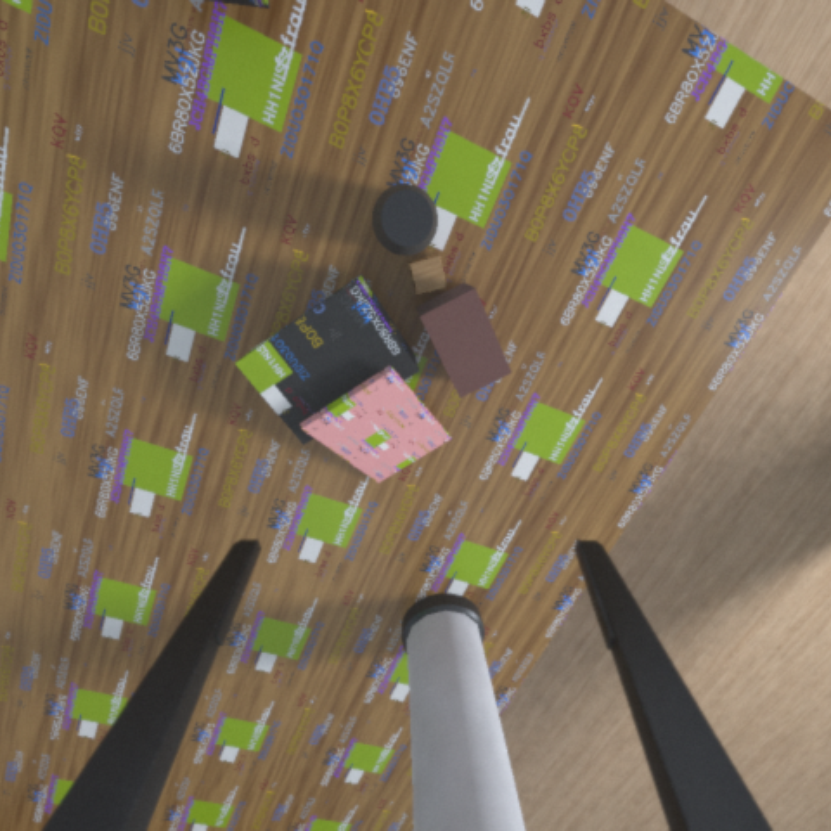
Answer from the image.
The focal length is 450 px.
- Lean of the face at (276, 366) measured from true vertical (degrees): 90
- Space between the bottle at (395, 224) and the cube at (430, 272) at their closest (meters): 0.007
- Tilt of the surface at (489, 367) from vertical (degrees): 90
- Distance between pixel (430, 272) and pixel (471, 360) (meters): 0.073
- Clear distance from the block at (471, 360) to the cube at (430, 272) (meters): 0.006
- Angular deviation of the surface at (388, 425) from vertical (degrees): 58
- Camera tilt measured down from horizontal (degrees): 68
